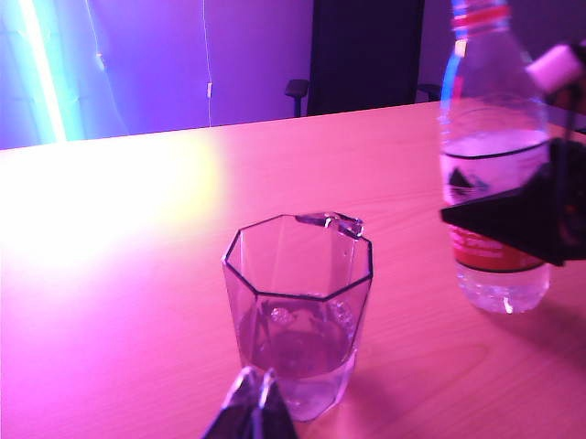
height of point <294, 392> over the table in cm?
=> 3 centimeters.
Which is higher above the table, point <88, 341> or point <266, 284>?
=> Point <266, 284>.
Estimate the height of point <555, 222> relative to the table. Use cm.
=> 10 centimeters.
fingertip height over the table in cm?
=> 15 centimeters.
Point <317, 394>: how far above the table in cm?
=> 3 centimeters.
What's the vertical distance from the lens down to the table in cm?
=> 23 centimeters.
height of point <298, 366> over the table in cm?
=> 5 centimeters.
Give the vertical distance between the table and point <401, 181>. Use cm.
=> 0 centimeters.
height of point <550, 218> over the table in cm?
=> 11 centimeters.
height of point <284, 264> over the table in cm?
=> 7 centimeters.
